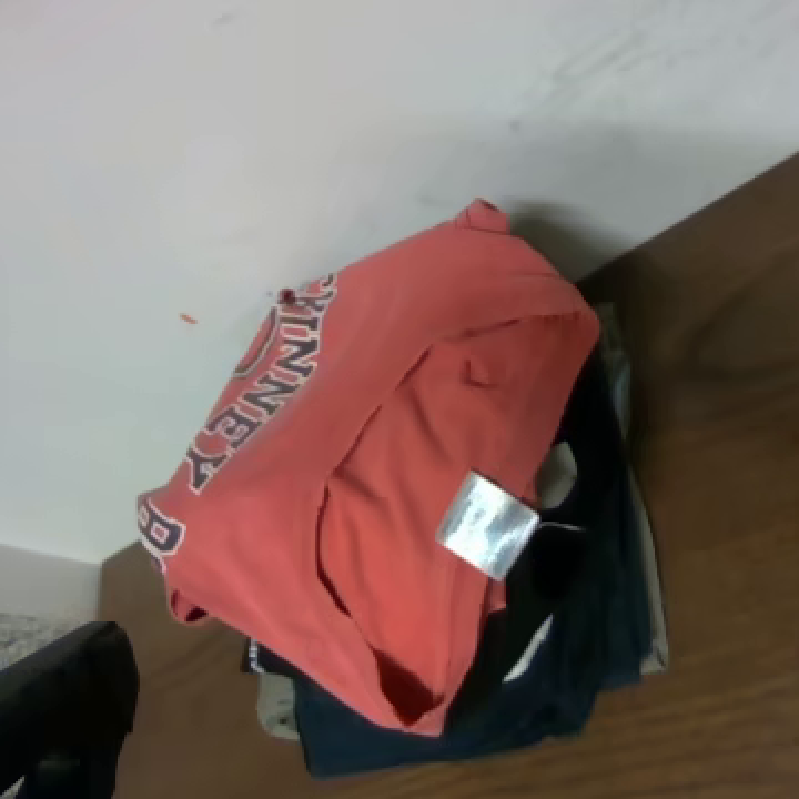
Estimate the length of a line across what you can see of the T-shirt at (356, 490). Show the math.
Physical span ≈ 23.2 cm
Opposite edges: (273, 646), (504, 215)
Span in the image = √((504 - 273)² + (646 - 215)²) = 489 px
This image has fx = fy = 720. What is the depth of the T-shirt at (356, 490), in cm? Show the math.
Distance = focal length · physical span / span in the image = 720 · 23.2 / 489 = 34.2 cm
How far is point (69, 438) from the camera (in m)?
0.56
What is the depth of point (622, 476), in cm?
41.4
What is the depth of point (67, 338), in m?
0.47
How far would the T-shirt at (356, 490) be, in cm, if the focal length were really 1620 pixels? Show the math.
Distance = focal length · physical span / span in the image = 1620 · 23.2 / 489 = 76.9 cm
